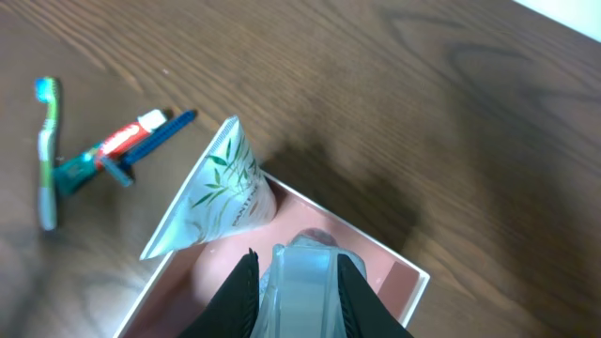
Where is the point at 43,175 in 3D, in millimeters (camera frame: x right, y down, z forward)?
(-297, 9, 353)

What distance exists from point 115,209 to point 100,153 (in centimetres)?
6.7

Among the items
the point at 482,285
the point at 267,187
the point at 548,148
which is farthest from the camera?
the point at 548,148

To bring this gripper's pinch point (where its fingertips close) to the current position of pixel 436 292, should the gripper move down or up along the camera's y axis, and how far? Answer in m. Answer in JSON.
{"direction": "down", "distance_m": 0.101}

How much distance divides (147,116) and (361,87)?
0.254 metres

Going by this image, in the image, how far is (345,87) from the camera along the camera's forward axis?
1.224 ft

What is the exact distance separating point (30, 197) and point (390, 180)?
1.388ft

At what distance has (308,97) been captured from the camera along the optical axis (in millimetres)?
372

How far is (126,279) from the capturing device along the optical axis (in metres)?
0.338

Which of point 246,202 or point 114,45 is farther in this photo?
point 114,45

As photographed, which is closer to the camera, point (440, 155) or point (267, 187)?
point (267, 187)

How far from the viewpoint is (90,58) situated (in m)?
0.387

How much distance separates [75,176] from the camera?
0.349 m

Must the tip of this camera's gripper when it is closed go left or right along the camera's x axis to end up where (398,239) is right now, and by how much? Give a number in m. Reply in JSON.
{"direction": "right", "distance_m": 0.113}

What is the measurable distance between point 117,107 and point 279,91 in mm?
201

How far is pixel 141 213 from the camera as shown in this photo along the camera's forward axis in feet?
1.149

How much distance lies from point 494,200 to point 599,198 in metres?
0.118

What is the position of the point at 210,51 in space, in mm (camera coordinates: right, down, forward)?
(-110, -148, 386)

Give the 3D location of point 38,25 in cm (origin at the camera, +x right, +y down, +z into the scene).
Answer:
(-34.1, -18.7, 39.8)

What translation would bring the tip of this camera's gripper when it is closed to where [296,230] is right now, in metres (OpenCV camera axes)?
(-0.001, 0.036, 0.247)

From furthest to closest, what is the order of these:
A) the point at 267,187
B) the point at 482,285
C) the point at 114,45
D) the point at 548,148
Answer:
the point at 114,45, the point at 548,148, the point at 482,285, the point at 267,187

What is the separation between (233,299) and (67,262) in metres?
0.380

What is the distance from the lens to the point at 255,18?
0.393 meters

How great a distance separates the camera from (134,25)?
1.295 ft

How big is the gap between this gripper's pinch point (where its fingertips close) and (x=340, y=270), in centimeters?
1.9

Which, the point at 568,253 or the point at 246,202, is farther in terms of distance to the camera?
the point at 568,253

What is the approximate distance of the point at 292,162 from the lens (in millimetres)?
358
